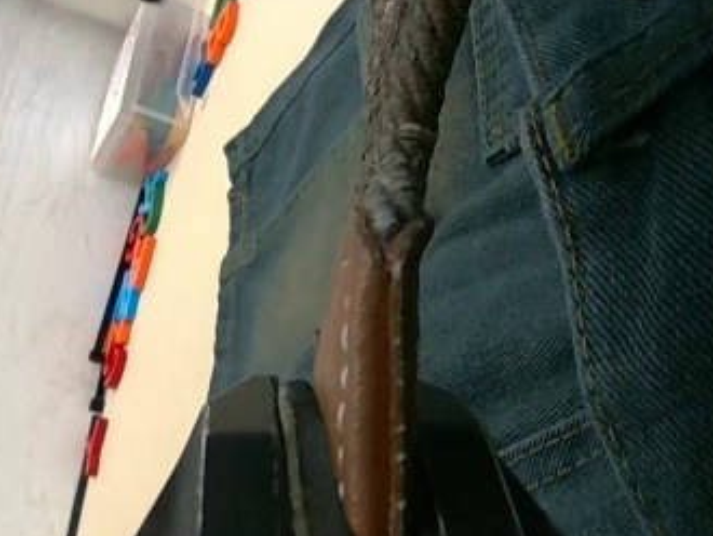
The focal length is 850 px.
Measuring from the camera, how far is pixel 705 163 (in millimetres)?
144

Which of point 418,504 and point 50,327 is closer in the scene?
point 418,504

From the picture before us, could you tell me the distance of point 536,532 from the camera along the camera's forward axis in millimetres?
65

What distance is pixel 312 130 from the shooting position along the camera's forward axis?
0.408 m

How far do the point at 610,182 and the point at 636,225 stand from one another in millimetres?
11

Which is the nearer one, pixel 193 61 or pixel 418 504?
pixel 418 504

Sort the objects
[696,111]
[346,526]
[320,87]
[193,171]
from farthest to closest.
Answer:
[193,171], [320,87], [696,111], [346,526]

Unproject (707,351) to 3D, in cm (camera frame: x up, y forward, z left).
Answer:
(-1.3, 13.3, -5.4)

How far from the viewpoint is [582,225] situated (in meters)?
0.158

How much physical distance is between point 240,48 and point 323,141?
8.70 inches

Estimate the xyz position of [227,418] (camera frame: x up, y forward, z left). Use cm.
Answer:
(-1.3, 7.3, 1.1)

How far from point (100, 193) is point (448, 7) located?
0.694m

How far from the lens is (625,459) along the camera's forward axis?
0.457ft

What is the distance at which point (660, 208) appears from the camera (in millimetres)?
148

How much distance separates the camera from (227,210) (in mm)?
498

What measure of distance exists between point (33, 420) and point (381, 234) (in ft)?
2.092

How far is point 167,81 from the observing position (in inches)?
26.82

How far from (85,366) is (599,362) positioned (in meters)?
0.593

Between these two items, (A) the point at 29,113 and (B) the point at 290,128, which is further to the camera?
(A) the point at 29,113

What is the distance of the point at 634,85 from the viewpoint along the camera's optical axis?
0.156 metres

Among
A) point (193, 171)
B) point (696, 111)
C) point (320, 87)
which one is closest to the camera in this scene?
point (696, 111)

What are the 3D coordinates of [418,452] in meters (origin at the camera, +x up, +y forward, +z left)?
(-0.015, 0.070, -0.005)

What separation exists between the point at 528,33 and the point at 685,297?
89 mm
